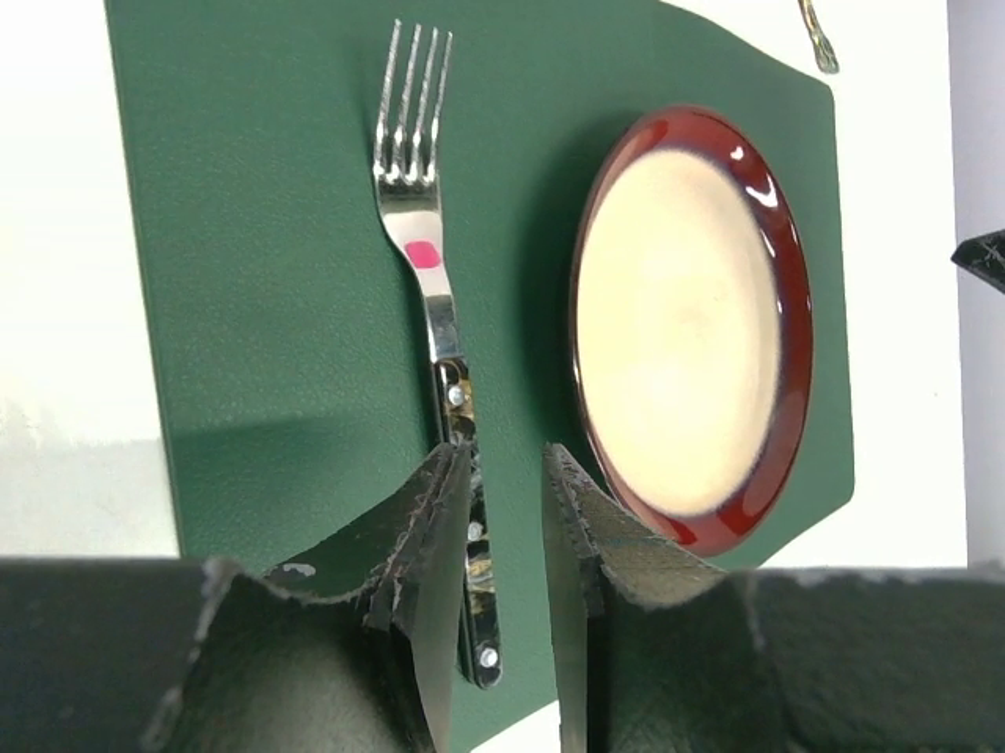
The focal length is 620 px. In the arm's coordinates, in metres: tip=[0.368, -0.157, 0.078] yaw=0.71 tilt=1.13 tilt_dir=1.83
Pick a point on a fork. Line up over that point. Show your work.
Fork: pixel (405, 168)
Going straight down, the gripper lands at: (382, 450)
Gap right in the picture ~ 0.003 m
Gap up in the picture ~ 0.090 m
Picture right, in the arm's axes = (cos(yaw), sin(yaw)) = (cos(0.71), sin(0.71)) = (0.758, 0.652)
Picture up, in the arm's axes = (-sin(yaw), cos(yaw)) = (-0.652, 0.758)
Move = gap right * picture right + gap up * picture up = 0.003 * (0.758, 0.652) + 0.090 * (-0.652, 0.758) = (-0.056, 0.070) m
New position = tip + move = (0.368, -0.157) + (-0.056, 0.070) = (0.312, -0.087) m
Length of the move = sqrt((-0.056)**2 + 0.070**2) = 0.090 m
Already lined up (within 0.02 m)? 0.090 >= 0.02, so no
